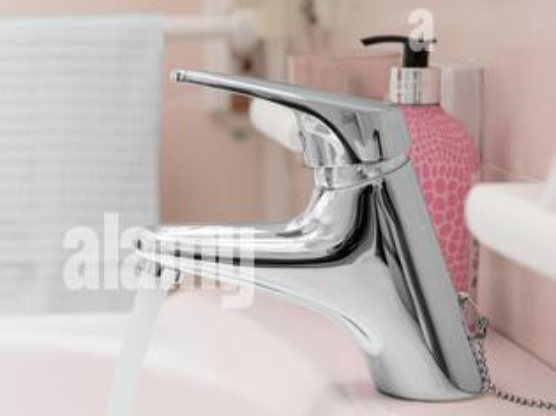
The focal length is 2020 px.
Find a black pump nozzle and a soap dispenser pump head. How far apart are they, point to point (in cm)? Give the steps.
Black pump nozzle: at (410, 48), depth ≈ 109.0 cm
Soap dispenser pump head: at (412, 71), depth ≈ 109.4 cm
Difference in the image plane ≈ 1.2 cm
Depth difference = 109.4 − 109.0 = 0.4 cm
Straight-line distance = √(difference in the image plane² + depth difference²) = √(1.2² + 0.4²) = 1.3 cm
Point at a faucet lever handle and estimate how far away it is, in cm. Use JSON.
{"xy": [323, 118], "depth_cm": 99.2}
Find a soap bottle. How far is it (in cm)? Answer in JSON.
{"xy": [436, 152], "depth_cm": 109.9}
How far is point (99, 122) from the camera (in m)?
1.442
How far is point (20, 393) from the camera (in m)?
1.311
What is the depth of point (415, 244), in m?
1.020
